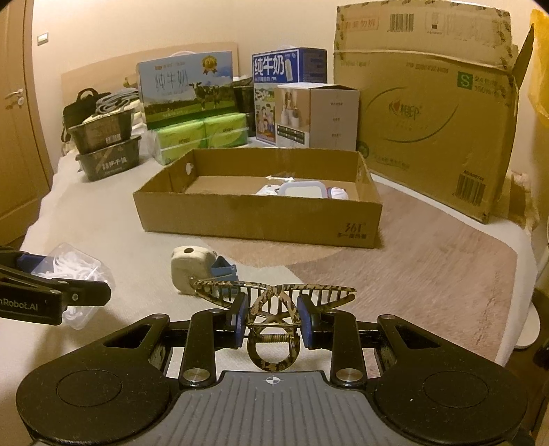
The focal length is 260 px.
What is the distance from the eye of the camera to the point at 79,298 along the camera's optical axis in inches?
5.07

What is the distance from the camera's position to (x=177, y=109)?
0.645 metres

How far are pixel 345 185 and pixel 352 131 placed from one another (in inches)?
5.48

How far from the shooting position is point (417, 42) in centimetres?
33.6

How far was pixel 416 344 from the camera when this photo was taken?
70 mm

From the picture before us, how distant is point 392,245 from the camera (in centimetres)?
32.5

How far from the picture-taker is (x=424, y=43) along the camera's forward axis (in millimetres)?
326

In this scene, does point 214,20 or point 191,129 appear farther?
point 214,20

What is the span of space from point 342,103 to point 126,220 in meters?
0.466

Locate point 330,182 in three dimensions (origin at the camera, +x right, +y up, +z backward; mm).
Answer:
(108, 78, -492)

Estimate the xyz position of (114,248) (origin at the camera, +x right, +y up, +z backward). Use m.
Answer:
(-0.238, -0.036, -0.334)

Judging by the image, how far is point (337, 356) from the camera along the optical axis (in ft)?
0.211

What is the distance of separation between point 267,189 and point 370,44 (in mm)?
376

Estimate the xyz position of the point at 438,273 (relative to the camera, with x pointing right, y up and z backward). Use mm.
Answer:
(203, -60, -272)

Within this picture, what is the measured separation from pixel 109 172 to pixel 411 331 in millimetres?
768

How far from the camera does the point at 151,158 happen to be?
716 millimetres

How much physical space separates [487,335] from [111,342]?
0.307 meters

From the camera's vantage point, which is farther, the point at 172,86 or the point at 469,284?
the point at 172,86

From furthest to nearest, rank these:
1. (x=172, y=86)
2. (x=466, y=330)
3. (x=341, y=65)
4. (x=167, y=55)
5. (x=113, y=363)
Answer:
(x=167, y=55) → (x=172, y=86) → (x=341, y=65) → (x=466, y=330) → (x=113, y=363)

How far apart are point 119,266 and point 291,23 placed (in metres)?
1.595

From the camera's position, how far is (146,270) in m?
0.293

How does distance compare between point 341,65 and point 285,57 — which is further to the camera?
point 285,57

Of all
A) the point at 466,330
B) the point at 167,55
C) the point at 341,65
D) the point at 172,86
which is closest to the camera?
the point at 466,330
